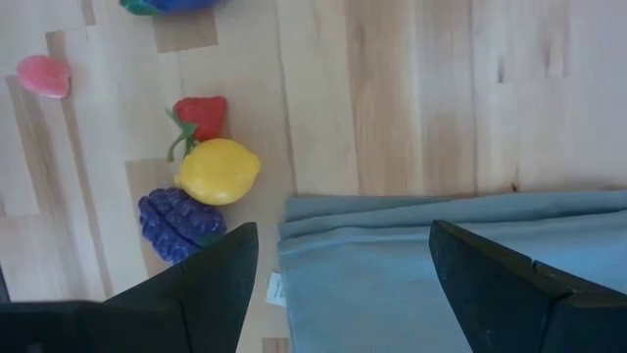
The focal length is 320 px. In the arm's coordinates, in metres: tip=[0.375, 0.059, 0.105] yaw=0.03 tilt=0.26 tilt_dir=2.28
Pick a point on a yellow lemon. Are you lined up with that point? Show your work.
Yellow lemon: at (220, 167)
Where the gripper would land: (357, 178)
Offset right in the image ≈ -0.084 m
Offset up in the image ≈ 0.011 m
Image right, in the arm's axes = (cos(yaw), sin(yaw)) = (cos(0.03), sin(0.03)) = (1.000, 0.030)
Image up, in the arm's axes = (-sin(yaw), cos(yaw)) = (-0.030, 1.000)
Move = offset right · image right + offset up · image up = -0.084 · (1.000, 0.030) + 0.011 · (-0.030, 1.000) = (-0.084, 0.008) m
New position = tip + move = (0.375, 0.059) + (-0.084, 0.008) = (0.291, 0.067) m
Distance to move = √((-0.084)² + 0.008²) = 0.084 m
Lined up (within 0.02 m)? 0.084 ≥ 0.02, so no
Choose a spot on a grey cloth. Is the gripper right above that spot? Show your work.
Grey cloth: at (368, 305)
Where the gripper would land: (357, 178)
Offset right in the image ≈ 0.010 m
Offset up in the image ≈ -0.089 m
Image right, in the arm's axes = (cos(yaw), sin(yaw)) = (cos(0.03), sin(0.03)) = (1.000, 0.030)
Image up, in the arm's axes = (-sin(yaw), cos(yaw)) = (-0.030, 1.000)
Move = offset right · image right + offset up · image up = 0.010 · (1.000, 0.030) + (-0.089) · (-0.030, 1.000) = (0.013, -0.089) m
New position = tip + move = (0.375, 0.059) + (0.013, -0.089) = (0.388, -0.030) m
Distance to move = √(0.013² + (-0.089)²) = 0.090 m
Lined up (within 0.02 m)? 0.090 ≥ 0.02, so no
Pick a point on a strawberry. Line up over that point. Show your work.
Strawberry: at (199, 113)
Where the gripper would land: (357, 178)
Offset right in the image ≈ -0.101 m
Offset up in the image ≈ 0.044 m
Image right, in the arm's axes = (cos(yaw), sin(yaw)) = (cos(0.03), sin(0.03)) = (1.000, 0.030)
Image up, in the arm's axes = (-sin(yaw), cos(yaw)) = (-0.030, 1.000)
Move = offset right · image right + offset up · image up = -0.101 · (1.000, 0.030) + 0.044 · (-0.030, 1.000) = (-0.102, 0.041) m
New position = tip + move = (0.375, 0.059) + (-0.102, 0.041) = (0.273, 0.100) m
Distance to move = √((-0.102)² + 0.041²) = 0.110 m
Already lined up (within 0.02 m)? 0.110 ≥ 0.02, so no
